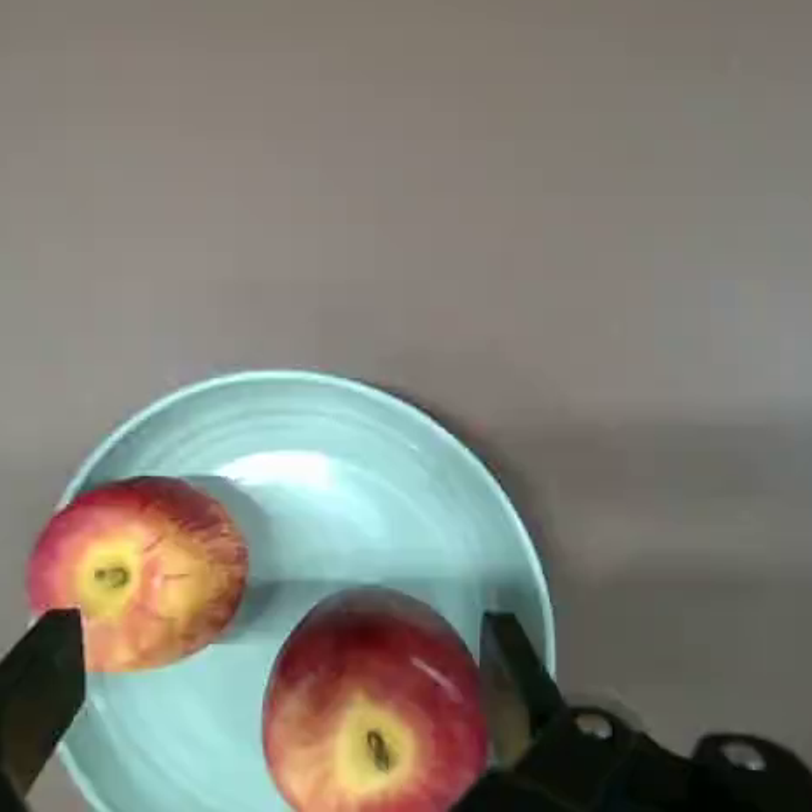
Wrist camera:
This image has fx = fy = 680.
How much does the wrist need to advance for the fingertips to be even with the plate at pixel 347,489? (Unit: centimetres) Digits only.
11.6
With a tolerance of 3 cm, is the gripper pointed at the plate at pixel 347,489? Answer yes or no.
Yes
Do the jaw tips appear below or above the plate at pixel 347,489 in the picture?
Below
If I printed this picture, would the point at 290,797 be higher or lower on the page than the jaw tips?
Lower
